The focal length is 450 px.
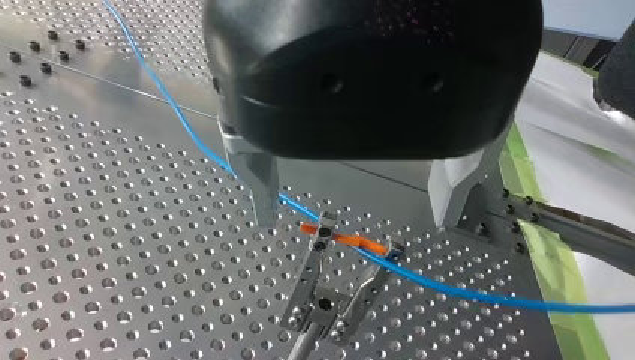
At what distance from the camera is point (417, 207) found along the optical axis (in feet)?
1.506

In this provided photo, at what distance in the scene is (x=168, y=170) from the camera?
39.1 centimetres

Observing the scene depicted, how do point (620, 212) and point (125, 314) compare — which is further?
point (620, 212)

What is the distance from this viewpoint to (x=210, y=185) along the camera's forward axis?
39.3cm

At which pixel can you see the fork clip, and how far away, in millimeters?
(330, 293), 191 millimeters

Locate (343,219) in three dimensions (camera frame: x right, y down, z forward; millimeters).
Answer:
(19, 23, 411)

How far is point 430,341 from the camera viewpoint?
13.42 inches

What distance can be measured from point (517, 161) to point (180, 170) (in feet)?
1.396

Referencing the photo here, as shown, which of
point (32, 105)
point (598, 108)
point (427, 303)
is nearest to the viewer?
point (427, 303)

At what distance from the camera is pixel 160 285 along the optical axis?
312mm

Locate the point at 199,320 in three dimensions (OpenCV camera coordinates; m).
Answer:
(-0.080, 0.082, 0.298)

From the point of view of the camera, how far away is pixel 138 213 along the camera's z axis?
348mm

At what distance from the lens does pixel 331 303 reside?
0.188 meters

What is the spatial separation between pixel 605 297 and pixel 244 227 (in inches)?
13.78

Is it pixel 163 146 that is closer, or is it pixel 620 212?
pixel 163 146

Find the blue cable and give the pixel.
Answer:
(187, 128)

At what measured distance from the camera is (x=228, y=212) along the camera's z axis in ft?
1.234

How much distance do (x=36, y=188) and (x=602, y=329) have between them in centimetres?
48.3

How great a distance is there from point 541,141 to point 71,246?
2.015 ft
